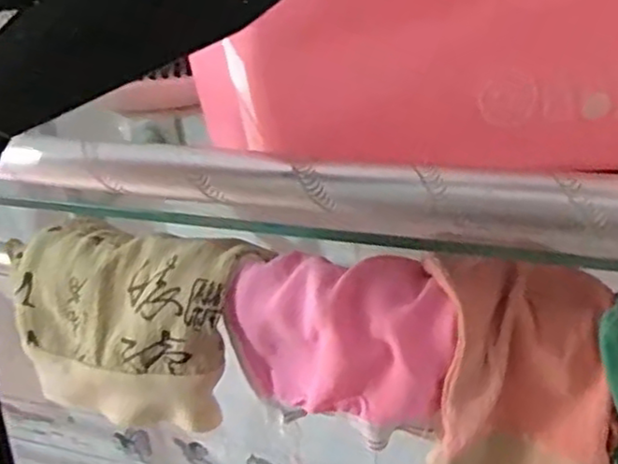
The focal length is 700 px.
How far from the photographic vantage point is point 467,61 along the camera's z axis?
22.9 cm

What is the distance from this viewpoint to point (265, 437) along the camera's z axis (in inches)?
25.13

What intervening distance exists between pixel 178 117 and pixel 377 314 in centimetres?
13.8

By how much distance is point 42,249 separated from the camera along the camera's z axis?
1.201 ft

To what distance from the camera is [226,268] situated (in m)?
0.34

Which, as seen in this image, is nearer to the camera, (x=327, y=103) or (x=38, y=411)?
(x=327, y=103)

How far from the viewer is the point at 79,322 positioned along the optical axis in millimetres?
358

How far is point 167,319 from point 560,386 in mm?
182

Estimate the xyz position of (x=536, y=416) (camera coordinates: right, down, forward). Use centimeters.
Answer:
(10.3, 8.4, 31.3)

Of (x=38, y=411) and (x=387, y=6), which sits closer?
(x=387, y=6)

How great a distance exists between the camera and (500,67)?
229 mm

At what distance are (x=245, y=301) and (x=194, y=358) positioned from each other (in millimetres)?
40

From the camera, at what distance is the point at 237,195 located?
0.770 feet

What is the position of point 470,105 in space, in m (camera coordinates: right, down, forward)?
(0.056, -0.044, 0.241)

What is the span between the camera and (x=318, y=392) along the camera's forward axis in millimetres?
334

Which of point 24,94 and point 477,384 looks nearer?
point 24,94

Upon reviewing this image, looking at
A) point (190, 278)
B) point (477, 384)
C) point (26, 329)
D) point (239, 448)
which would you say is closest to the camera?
point (477, 384)

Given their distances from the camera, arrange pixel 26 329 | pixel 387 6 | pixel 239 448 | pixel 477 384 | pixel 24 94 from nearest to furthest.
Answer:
pixel 24 94, pixel 387 6, pixel 477 384, pixel 26 329, pixel 239 448

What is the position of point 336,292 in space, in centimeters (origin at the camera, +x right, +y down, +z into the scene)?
(1.2, 2.7, 31.5)

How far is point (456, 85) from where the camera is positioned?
9.30 inches

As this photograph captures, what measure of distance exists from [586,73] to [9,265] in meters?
0.31

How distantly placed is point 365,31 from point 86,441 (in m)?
0.63
